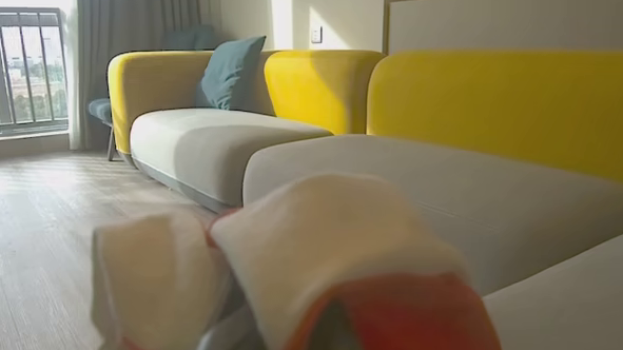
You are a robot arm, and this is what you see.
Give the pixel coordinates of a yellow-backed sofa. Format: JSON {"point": [530, 110]}
